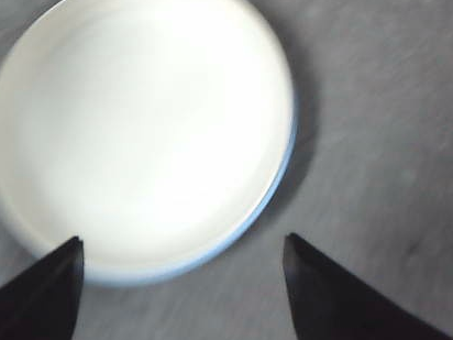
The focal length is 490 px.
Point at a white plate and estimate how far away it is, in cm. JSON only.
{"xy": [141, 123], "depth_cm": 33.5}
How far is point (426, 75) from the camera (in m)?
0.296
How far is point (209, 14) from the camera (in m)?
0.337
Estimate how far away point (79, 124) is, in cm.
34.7
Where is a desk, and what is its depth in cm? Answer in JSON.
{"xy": [413, 2], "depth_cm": 31.6}
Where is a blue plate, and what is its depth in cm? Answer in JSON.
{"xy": [282, 164], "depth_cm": 27.5}
